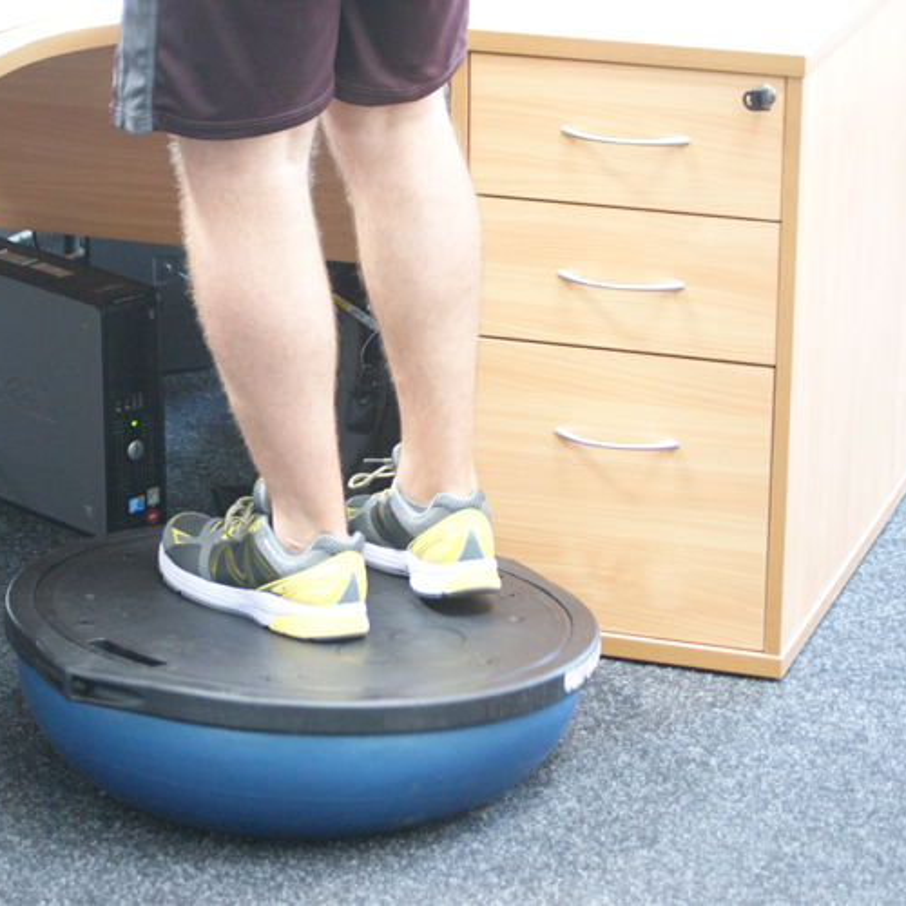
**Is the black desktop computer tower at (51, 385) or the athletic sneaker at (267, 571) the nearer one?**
The athletic sneaker, it seems.

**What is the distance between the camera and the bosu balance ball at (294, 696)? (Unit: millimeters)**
The bosu balance ball at (294, 696) sits about 2358 millimeters away.

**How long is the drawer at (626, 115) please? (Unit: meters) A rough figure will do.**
0.36 meters end to end.

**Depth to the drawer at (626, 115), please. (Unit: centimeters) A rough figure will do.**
I'd estimate 264 centimeters.

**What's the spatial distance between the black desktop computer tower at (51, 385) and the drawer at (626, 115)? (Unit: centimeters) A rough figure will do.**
Best guess: 94 centimeters.

